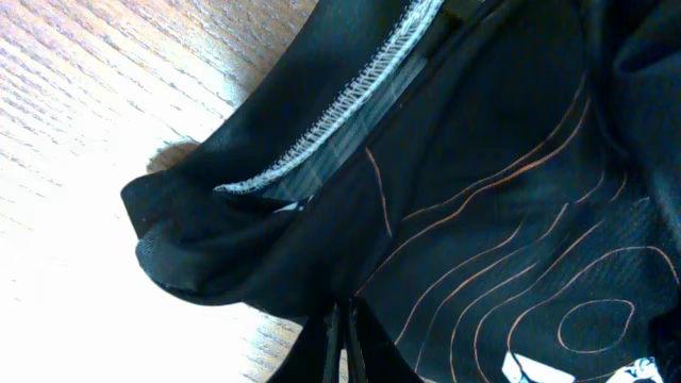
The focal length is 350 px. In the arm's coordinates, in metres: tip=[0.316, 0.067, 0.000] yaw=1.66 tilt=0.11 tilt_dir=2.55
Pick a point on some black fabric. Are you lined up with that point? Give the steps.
Black fabric: pixel (245, 254)
Going straight down, the gripper lands at: (337, 290)
Gap right in the picture ≈ -0.024 m
Gap up in the picture ≈ 0.019 m
Picture right, in the arm's axes = (cos(yaw), sin(yaw)) = (cos(1.66), sin(1.66)) = (-0.089, 0.996)
Picture up, in the arm's axes = (-sin(yaw), cos(yaw)) = (-0.996, -0.089)
Move = gap right × picture right + gap up × picture up = -0.024 × (-0.089, 0.996) + 0.019 × (-0.996, -0.089) = (-0.017, -0.026) m
New position = tip + move = (0.316, 0.067) + (-0.017, -0.026) = (0.299, 0.041) m
Length of the move = √((-0.017)² + (-0.026)²) = 0.031 m
Lined up (within 0.02 m)? 0.031 ≥ 0.02, so no
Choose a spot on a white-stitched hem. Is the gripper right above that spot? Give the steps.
White-stitched hem: pixel (351, 89)
Going straight down, the gripper lands at: (337, 290)
Gap right in the picture ≈ 0.002 m
Gap up in the picture ≈ 0.059 m
Picture right, in the arm's axes = (cos(yaw), sin(yaw)) = (cos(1.66), sin(1.66)) = (-0.089, 0.996)
Picture up, in the arm's axes = (-sin(yaw), cos(yaw)) = (-0.996, -0.089)
Move = gap right × picture right + gap up × picture up = 0.002 × (-0.089, 0.996) + 0.059 × (-0.996, -0.089) = (-0.059, -0.003) m
New position = tip + move = (0.316, 0.067) + (-0.059, -0.003) = (0.257, 0.064) m
Length of the move = √((-0.059)² + (-0.003)²) = 0.059 m
Lined up (within 0.02 m)? 0.059 ≥ 0.02, so no
